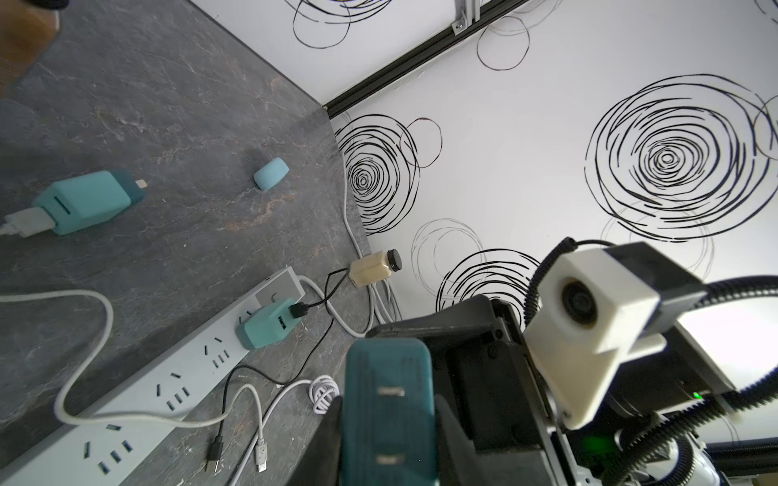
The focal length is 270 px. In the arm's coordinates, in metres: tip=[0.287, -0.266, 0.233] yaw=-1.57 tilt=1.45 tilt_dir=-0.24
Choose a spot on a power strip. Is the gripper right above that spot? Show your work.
Power strip: at (85, 454)
Where the gripper would land: (83, 462)
Error right in the picture ≈ -0.001 m
Error up in the picture ≈ 0.003 m
Picture right, in the arm's axes = (cos(yaw), sin(yaw)) = (cos(-1.57), sin(-1.57)) = (0.001, -1.000)
Picture up, in the arm's axes = (-sin(yaw), cos(yaw)) = (1.000, 0.001)
Move = error right × picture right + error up × picture up = -0.001 × (0.001, -1.000) + 0.003 × (1.000, 0.001) = (0.003, 0.001) m
New position = tip + move = (0.287, -0.266) + (0.003, 0.001) = (0.290, -0.265) m
Distance to move = √(0.003² + 0.001²) = 0.003 m
Lined up (within 0.02 m)? 0.003 < 0.02, so yes
